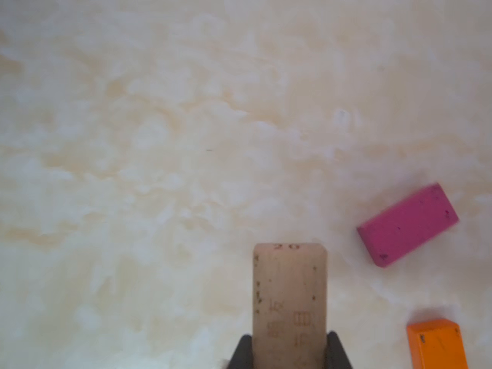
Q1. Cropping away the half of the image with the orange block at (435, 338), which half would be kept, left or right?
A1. left

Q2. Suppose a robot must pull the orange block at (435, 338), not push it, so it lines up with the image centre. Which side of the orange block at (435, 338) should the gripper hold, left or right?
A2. left

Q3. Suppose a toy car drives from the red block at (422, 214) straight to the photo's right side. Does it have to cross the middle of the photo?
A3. no

